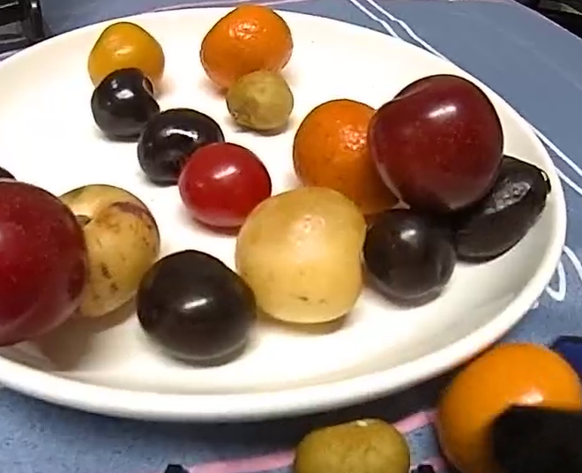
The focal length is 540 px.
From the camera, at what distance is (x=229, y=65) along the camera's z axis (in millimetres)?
246

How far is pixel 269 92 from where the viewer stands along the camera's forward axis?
0.227 meters

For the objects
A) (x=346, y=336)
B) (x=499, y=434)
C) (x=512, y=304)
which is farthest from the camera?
(x=346, y=336)

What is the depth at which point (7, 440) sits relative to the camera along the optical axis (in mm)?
123

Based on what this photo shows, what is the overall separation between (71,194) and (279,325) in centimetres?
7.1

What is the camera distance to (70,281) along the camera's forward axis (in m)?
0.115

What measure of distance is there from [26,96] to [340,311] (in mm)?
188

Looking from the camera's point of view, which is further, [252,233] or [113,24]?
[113,24]

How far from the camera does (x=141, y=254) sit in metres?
0.144

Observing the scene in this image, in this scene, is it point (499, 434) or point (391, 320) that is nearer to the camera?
point (499, 434)

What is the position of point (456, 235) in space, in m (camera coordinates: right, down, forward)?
(0.053, -0.002, 0.170)

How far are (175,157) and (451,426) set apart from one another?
131 mm

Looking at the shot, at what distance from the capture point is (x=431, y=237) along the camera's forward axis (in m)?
0.154

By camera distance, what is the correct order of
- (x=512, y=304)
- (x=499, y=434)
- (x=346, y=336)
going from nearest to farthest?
(x=499, y=434), (x=512, y=304), (x=346, y=336)

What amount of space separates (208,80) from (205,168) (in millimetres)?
112

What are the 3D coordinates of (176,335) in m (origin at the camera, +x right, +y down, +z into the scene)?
(-0.028, 0.024, 0.131)

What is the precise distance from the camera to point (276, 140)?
23.4 centimetres

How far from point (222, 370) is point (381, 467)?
5.0 cm

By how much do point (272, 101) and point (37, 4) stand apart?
18.1 centimetres

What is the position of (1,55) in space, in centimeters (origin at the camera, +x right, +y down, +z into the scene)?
(-20.1, -13.7, 33.1)

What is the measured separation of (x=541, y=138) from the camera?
10.21 inches

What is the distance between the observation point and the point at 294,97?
237mm

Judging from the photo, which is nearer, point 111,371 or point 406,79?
point 111,371
